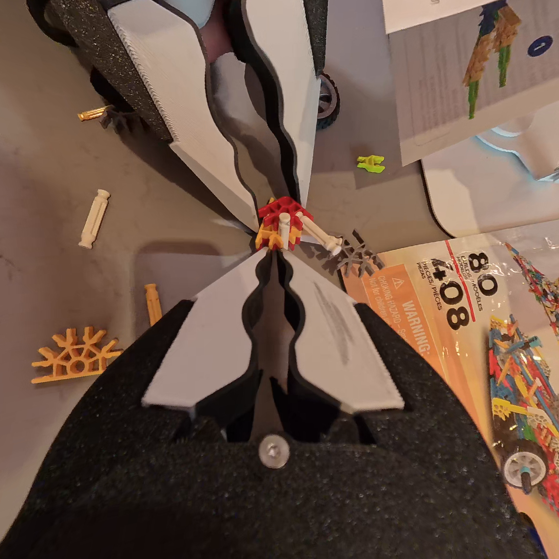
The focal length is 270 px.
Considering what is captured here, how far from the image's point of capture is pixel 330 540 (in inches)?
1.62

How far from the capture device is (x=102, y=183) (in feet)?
0.497

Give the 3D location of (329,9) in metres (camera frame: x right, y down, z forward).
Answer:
(0.039, -0.212, 0.213)

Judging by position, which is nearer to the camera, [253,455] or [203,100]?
[253,455]

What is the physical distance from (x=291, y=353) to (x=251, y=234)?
0.105 m

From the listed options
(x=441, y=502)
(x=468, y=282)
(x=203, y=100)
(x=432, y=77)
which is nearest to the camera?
(x=441, y=502)

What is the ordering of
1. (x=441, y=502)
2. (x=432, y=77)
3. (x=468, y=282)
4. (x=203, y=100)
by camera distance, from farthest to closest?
(x=468, y=282) > (x=432, y=77) > (x=203, y=100) > (x=441, y=502)

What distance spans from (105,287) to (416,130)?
0.184 m

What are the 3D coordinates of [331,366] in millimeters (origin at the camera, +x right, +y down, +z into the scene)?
(14, 24, 73)

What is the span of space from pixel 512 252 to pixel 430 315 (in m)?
0.098

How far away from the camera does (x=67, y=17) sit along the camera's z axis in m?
0.082

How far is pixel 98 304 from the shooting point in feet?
0.462

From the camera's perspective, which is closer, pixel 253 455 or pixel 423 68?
pixel 253 455

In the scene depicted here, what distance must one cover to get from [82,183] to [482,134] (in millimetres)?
286

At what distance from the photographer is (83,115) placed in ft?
0.500

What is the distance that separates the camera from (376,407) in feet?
0.209

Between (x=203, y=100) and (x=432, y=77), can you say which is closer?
(x=203, y=100)

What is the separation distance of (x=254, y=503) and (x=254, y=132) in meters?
0.192

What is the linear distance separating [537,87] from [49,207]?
23.1 centimetres

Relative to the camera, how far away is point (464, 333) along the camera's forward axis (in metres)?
0.178

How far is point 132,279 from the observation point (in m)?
0.147

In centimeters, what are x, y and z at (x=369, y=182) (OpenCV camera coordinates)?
(6.4, -6.9, 19.4)

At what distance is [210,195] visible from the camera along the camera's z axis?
16.5cm
